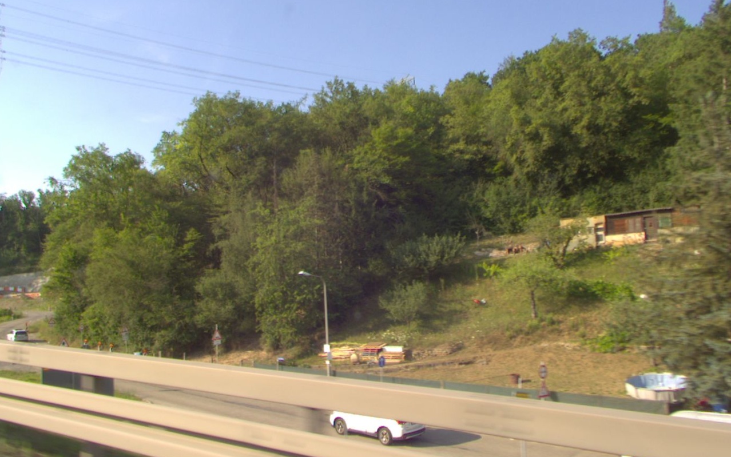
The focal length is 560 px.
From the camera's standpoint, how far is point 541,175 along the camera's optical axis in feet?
226

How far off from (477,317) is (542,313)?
4866 mm

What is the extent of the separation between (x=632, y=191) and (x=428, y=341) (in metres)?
28.4

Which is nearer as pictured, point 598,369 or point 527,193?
point 598,369

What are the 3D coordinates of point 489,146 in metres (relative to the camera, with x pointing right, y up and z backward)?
(14.74, 9.40, -68.73)

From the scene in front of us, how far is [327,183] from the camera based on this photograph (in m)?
50.2

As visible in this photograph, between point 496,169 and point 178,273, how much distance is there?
123 ft

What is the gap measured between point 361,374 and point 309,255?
1509 centimetres

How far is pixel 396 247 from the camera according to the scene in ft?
185

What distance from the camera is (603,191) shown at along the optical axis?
56995 mm

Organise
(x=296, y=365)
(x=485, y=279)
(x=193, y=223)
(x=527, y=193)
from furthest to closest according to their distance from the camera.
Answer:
(x=193, y=223), (x=527, y=193), (x=485, y=279), (x=296, y=365)

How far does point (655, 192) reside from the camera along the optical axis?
5188 centimetres

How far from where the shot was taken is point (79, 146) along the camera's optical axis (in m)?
75.3

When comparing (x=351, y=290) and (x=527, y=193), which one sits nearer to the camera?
(x=351, y=290)

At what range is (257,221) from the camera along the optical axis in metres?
50.9

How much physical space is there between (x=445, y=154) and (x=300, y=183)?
21.0 meters

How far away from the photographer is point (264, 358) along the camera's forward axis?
145ft

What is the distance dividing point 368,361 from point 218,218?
3096cm

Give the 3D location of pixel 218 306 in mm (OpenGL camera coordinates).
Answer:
(-12766, -6520, -47795)

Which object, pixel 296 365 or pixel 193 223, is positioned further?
pixel 193 223

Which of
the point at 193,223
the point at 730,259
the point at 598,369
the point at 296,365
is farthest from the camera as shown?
the point at 193,223

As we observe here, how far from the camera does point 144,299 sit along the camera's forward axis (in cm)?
4996

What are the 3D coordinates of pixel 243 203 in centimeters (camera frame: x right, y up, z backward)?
(-1267, 244, -5805)
